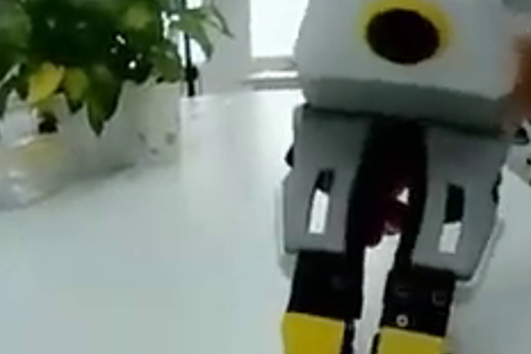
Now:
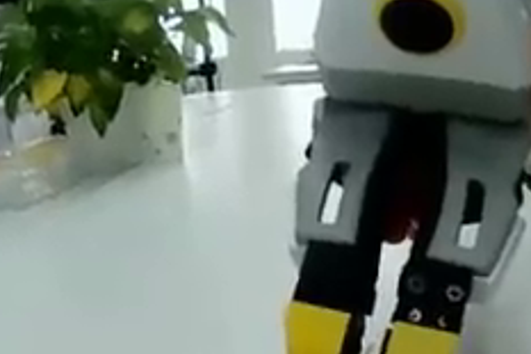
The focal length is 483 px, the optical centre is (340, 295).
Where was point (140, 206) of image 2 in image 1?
[142, 208]
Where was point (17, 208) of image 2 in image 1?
[6, 210]
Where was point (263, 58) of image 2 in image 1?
[240, 64]
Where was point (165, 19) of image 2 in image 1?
[166, 15]
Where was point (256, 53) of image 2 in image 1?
[234, 59]
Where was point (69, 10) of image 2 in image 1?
[67, 3]
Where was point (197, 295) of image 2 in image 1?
[225, 301]
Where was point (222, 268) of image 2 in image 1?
[246, 272]
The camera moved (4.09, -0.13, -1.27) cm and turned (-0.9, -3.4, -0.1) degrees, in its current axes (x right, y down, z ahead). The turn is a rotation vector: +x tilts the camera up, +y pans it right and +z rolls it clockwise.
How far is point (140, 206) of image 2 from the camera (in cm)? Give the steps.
In image 1: (142, 208)
Lens distortion: too large to triangulate
Estimated depth ≈ 49.1 cm
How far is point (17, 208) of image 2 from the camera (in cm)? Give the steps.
In image 1: (6, 210)
Lens distortion: too large to triangulate
Estimated depth ≈ 54.7 cm
